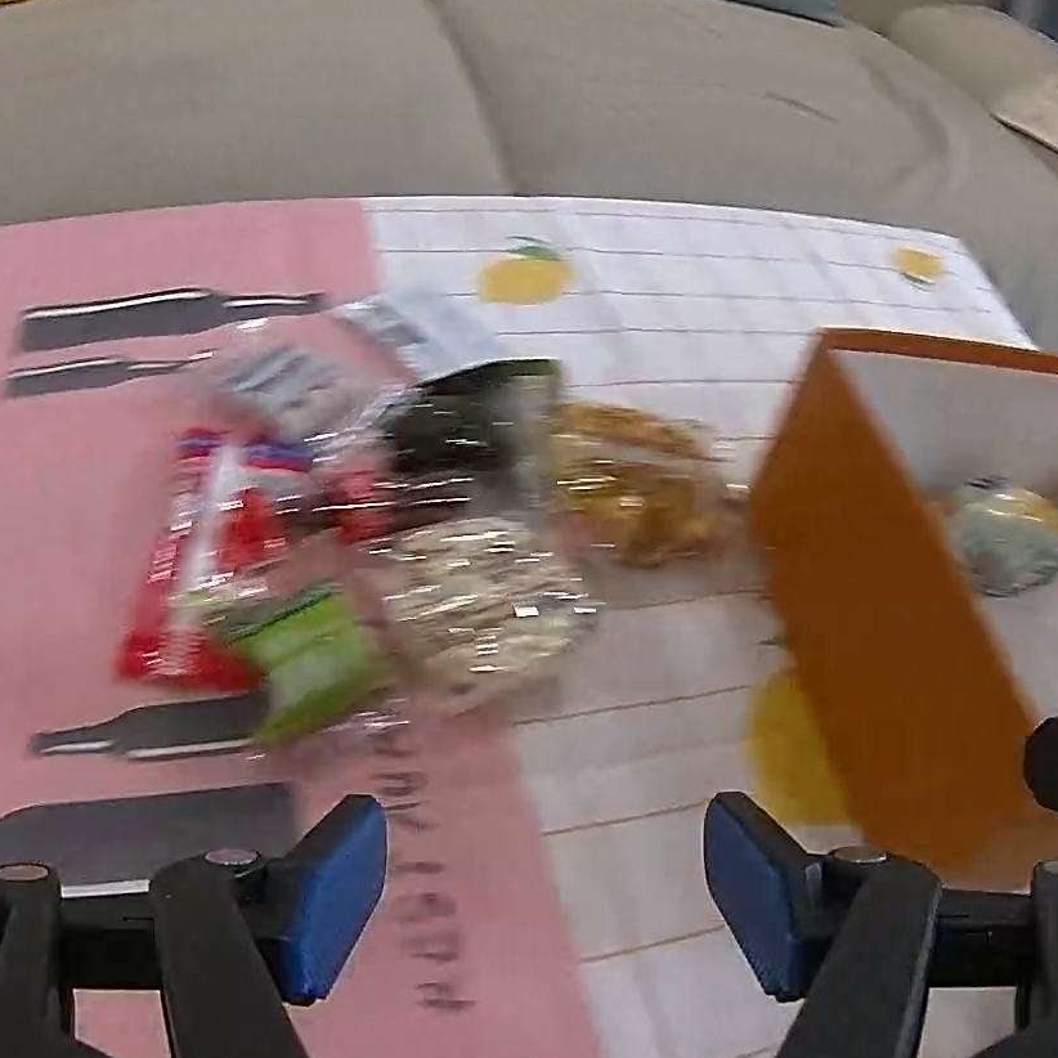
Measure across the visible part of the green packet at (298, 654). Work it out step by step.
True size ≈ 4.5 cm
Edge pixels: (276, 609), (332, 721)
Size in pixels = √((332 − 276)² + (721 − 609)²) = 125 px
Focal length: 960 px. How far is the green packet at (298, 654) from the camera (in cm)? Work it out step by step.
Distance from the camera = focal length × true size / size in pixels = 960 × 4.5 / 125 = 34.6 cm
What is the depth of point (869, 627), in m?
0.35
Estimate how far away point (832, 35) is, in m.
1.01
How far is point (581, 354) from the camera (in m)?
0.52
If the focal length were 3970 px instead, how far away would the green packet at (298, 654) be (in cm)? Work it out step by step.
Distance from the camera = focal length × true size / size in pixels = 3970 × 4.5 / 125 = 142.9 cm
